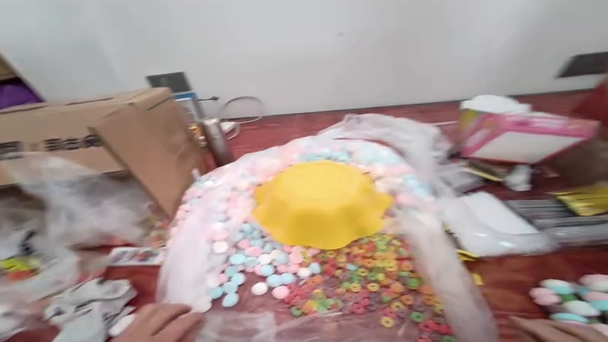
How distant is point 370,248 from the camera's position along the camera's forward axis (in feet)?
1.278

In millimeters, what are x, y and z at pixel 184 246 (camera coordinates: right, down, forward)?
(-202, 166, 370)

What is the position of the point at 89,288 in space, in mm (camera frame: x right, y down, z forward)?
(-351, 249, 325)

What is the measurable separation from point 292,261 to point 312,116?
103.9 centimetres

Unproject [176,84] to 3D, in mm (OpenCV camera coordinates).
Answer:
(-553, -483, 1122)

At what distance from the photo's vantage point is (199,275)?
0.330 meters

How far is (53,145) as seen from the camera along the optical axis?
16.03 inches

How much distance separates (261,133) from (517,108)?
0.777 meters

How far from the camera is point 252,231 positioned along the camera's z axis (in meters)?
0.430

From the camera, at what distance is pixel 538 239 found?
1.286 feet

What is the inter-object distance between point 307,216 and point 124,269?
15.82 inches

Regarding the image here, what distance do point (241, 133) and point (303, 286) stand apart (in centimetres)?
84.5

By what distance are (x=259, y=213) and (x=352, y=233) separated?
16.7cm

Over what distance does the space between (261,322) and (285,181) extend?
29.1 centimetres

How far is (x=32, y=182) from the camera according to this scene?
37.4 cm

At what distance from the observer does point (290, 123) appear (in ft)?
3.767

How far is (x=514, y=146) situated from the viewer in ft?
2.644

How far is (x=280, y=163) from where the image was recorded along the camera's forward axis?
54.2cm
